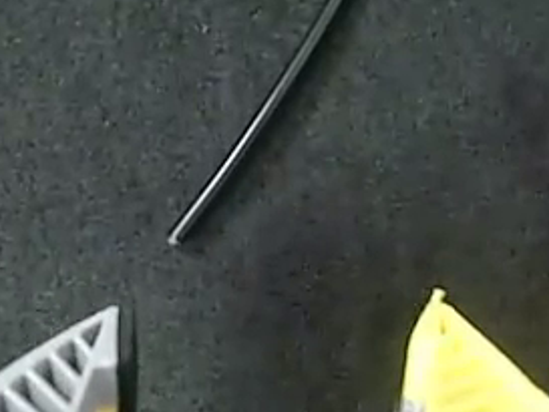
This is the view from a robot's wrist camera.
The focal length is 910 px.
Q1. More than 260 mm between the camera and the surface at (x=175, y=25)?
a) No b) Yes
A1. a) No

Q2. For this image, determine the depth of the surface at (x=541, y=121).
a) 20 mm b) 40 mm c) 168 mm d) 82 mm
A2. c) 168 mm

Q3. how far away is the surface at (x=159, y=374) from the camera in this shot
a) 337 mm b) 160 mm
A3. b) 160 mm

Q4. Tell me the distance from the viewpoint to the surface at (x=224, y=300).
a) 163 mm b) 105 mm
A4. a) 163 mm

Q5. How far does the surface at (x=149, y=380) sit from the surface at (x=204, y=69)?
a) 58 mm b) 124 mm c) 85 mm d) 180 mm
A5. a) 58 mm

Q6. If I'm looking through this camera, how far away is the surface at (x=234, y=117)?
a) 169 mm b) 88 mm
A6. a) 169 mm

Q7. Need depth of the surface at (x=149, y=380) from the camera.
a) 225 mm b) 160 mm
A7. b) 160 mm

